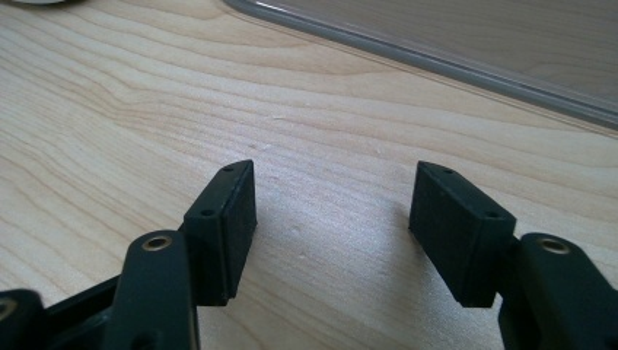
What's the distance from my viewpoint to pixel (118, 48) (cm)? 15.2 centimeters.
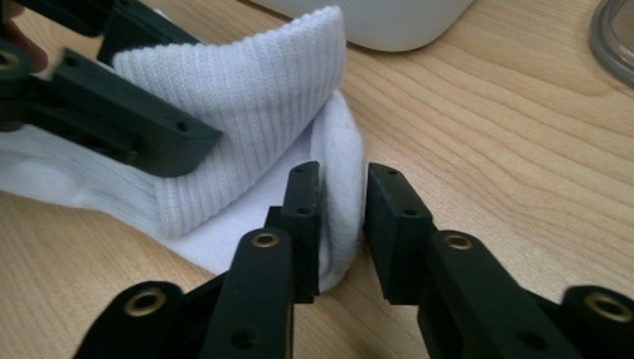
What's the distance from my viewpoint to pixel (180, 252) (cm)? 11.5 centimeters.
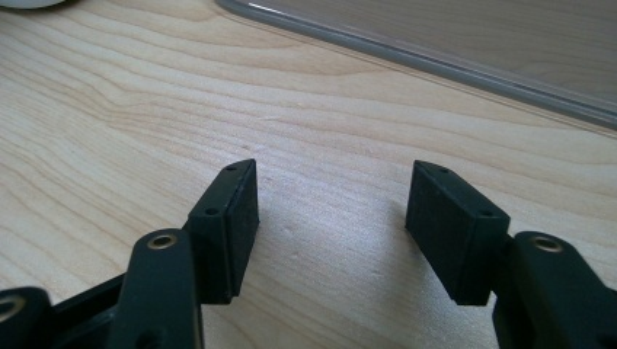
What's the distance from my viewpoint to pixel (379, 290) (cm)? 10.0 centimeters.
